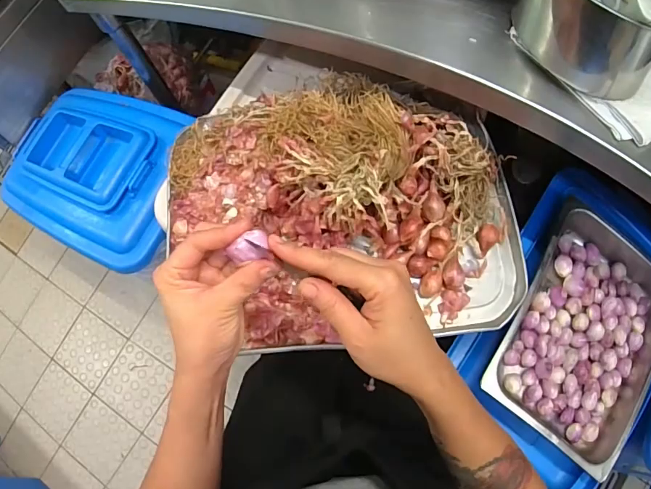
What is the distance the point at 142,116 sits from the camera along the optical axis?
0.78 meters

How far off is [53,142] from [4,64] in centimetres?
23.1

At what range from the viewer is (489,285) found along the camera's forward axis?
534 millimetres

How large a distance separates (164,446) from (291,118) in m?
0.41

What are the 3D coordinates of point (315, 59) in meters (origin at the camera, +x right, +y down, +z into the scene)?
(0.001, -0.301, 0.698)

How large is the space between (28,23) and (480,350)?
42.26 inches

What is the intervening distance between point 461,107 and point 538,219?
0.680ft

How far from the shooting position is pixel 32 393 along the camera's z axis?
115.0 centimetres

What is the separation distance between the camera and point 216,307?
30.2cm

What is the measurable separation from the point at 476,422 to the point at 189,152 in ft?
1.64

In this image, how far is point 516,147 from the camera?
2.422ft

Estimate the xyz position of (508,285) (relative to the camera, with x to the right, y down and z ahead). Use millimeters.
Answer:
(237, 45, 534)

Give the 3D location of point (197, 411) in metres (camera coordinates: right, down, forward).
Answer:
(-0.097, 0.132, 0.326)

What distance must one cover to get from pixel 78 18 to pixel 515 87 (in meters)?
0.95

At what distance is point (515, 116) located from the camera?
494 mm

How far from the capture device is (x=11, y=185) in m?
0.78

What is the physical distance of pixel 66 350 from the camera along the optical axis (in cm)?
121.2

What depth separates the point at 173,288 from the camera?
30.9 cm
